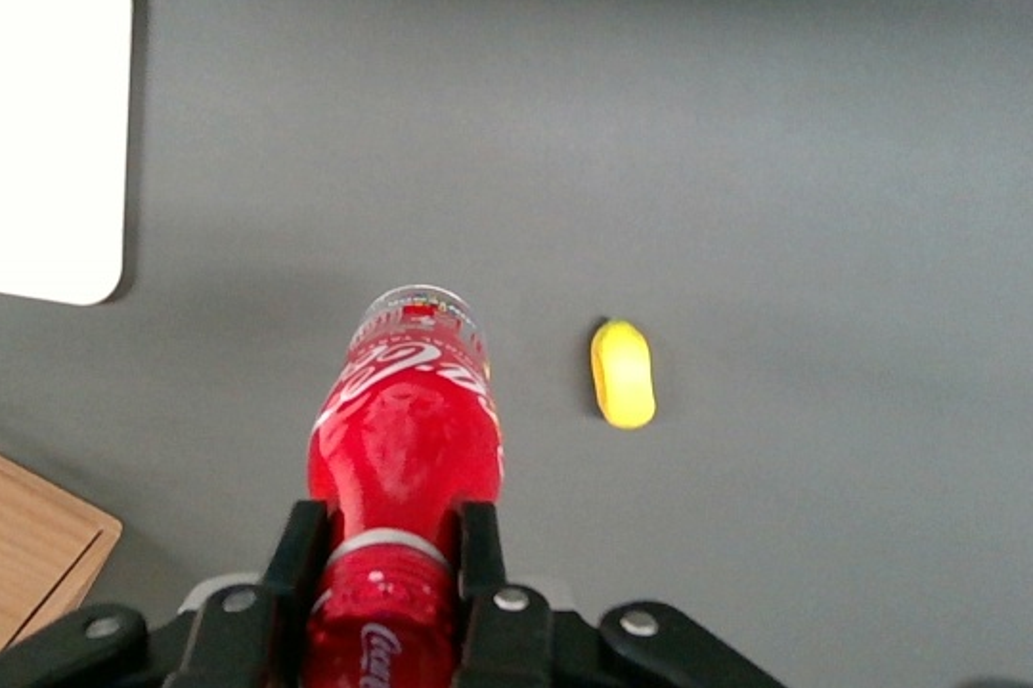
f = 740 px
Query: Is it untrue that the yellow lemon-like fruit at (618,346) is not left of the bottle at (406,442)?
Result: no
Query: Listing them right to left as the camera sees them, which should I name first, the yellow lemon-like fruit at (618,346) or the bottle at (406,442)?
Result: the yellow lemon-like fruit
